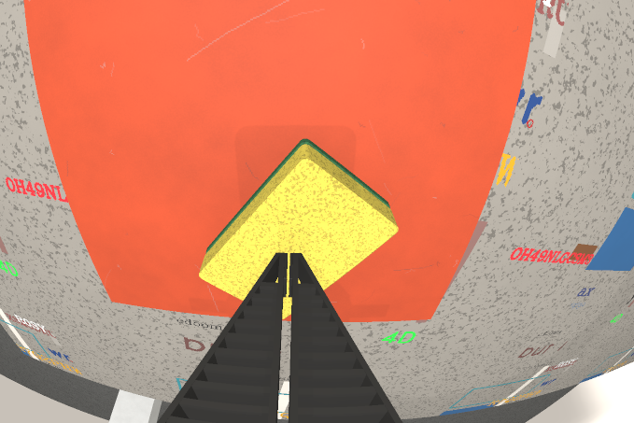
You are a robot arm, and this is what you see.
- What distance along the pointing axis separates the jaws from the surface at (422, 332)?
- about 3.7 cm
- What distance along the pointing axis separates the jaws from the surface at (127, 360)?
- about 4.1 cm
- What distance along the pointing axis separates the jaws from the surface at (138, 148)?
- about 3.5 cm
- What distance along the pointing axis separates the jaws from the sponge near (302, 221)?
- about 0.9 cm
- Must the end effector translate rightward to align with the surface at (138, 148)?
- no
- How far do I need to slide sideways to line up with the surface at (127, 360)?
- left by 17.9 cm
